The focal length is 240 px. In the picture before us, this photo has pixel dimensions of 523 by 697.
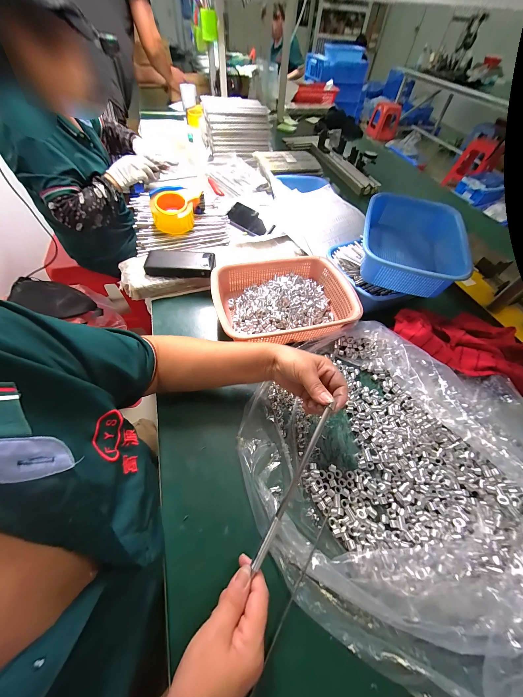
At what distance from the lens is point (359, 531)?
1.069 feet

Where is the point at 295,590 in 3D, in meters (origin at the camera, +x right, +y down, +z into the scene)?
(0.041, 0.296, 0.289)

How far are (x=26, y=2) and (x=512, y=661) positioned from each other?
1.29 metres

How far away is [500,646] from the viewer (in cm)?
24.7

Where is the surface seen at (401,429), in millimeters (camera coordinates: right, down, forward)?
(243, 140, 411)

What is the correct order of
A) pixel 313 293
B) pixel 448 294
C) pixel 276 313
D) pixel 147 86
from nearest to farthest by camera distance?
pixel 276 313 → pixel 313 293 → pixel 448 294 → pixel 147 86

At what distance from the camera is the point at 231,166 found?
3.029ft

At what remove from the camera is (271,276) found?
1.894 ft

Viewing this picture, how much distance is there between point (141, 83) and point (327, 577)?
2.48 m

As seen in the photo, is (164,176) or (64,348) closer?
(64,348)

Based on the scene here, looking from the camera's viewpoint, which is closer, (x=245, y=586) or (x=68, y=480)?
(x=68, y=480)

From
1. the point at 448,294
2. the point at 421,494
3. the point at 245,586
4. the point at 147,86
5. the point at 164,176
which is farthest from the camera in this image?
the point at 147,86

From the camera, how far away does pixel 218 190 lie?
0.85 m

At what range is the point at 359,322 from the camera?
1.698ft

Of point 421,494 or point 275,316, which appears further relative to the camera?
point 275,316

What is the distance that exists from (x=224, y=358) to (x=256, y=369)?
53 mm

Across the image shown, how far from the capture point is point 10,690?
0.12 m

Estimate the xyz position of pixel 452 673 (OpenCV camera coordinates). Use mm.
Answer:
(199, 337, 246)

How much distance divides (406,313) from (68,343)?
0.56m

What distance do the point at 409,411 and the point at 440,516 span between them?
15.6cm

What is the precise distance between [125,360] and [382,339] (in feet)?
1.53

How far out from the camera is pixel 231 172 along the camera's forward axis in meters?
0.92

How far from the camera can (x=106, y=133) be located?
83.7 centimetres
